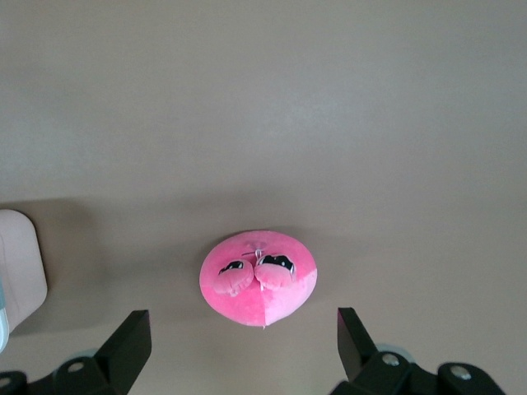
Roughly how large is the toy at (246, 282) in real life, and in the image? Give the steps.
Actual size ≈ 17.7 cm
Edges: (207, 302), (308, 252)
Apparent size = √((308 − 207)² + (302 − 252)²) = 113 px
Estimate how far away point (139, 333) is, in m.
0.137
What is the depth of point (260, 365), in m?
0.632
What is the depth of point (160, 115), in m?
0.557
